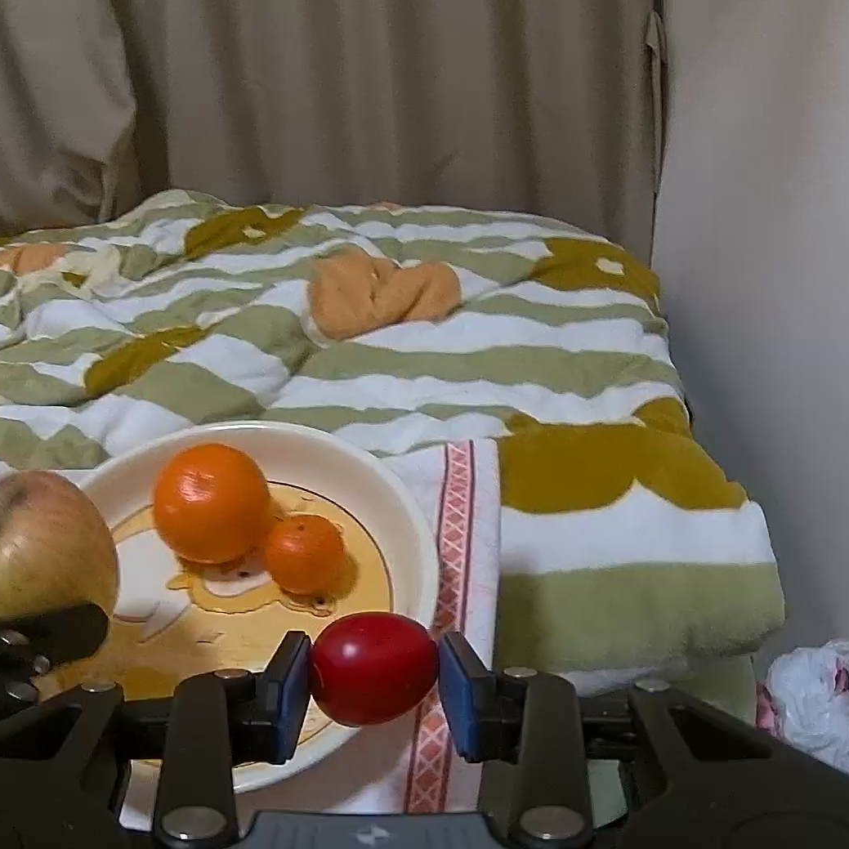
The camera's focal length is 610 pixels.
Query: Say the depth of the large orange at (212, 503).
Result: 27.0 cm.
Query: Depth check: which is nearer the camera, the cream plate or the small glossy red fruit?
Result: The small glossy red fruit.
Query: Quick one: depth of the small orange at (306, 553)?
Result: 26.4 cm.
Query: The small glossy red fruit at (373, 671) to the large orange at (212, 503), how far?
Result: 16.0 cm.
